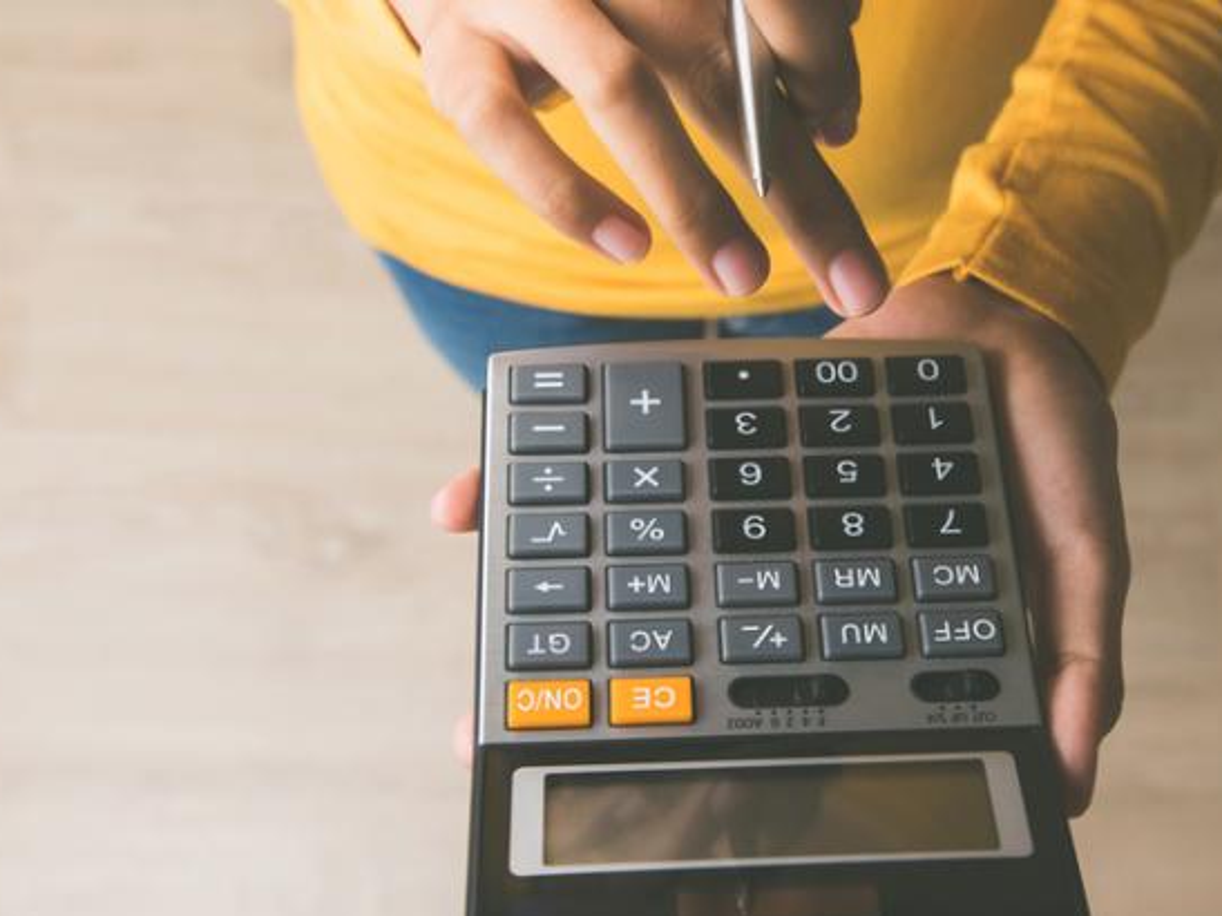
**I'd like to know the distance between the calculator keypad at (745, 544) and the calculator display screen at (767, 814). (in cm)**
7.2 centimetres

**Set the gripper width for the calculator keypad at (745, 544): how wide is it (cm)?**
12.7 centimetres

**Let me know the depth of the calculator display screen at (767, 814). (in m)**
0.541 metres

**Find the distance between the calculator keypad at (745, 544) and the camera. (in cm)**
57.9 centimetres

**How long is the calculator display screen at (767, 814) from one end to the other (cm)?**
10.2 centimetres

